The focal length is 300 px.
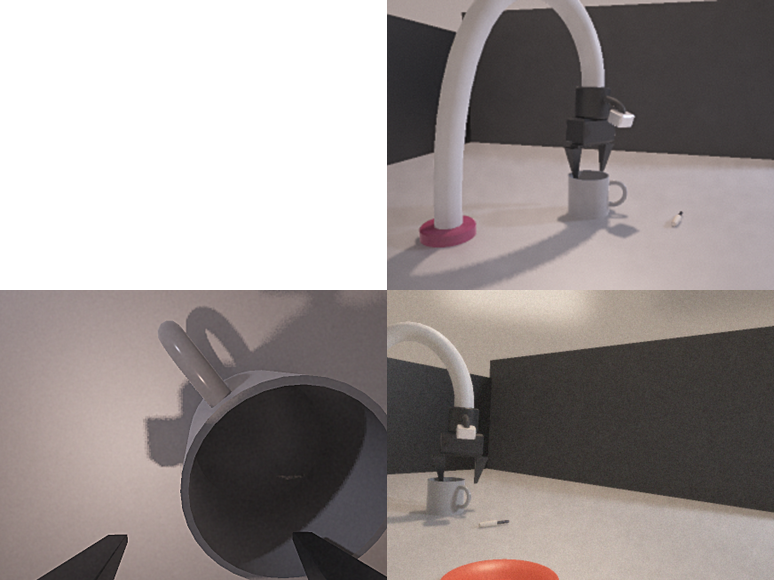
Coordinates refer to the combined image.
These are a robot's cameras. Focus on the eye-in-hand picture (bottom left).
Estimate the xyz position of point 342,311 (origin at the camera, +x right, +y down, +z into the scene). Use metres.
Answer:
(0.082, -0.068, 0.164)

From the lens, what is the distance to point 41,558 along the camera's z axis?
0.672ft

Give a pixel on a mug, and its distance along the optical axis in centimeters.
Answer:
[282,464], 18.0 centimeters

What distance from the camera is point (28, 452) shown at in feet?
0.616

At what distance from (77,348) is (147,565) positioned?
0.475ft

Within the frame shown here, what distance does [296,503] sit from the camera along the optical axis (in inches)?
6.58

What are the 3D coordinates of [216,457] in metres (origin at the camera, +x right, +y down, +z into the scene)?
(0.015, 0.014, 0.181)

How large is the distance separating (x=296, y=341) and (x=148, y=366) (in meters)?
0.084

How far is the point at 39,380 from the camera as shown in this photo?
0.178m

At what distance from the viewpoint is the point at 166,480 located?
0.621 ft

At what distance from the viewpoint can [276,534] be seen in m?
0.147

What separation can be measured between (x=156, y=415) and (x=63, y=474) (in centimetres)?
7.0

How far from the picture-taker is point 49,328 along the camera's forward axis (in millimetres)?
171

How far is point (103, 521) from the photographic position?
0.647ft
